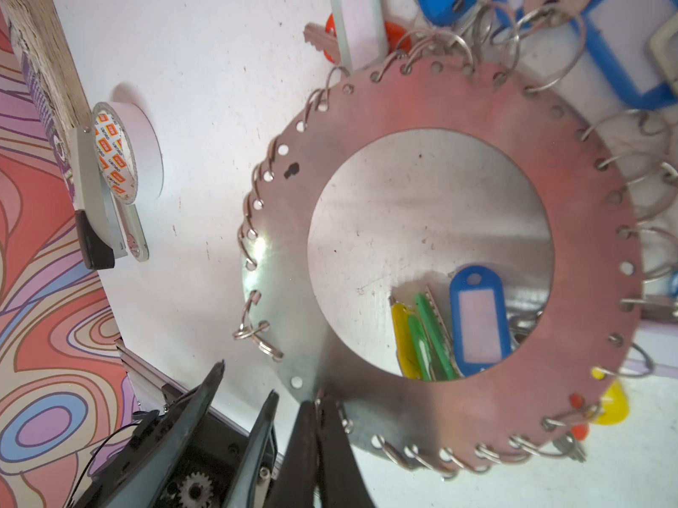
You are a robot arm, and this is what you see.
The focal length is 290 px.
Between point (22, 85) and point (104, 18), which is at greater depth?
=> Point (22, 85) is deeper.
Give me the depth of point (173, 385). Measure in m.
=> Depth: 0.431 m.
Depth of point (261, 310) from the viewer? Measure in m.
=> Depth: 0.105 m.
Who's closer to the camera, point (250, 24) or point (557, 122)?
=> Going with point (557, 122).
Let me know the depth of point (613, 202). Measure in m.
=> It's about 0.100 m away.
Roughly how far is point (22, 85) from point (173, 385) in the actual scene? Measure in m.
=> roughly 0.522 m
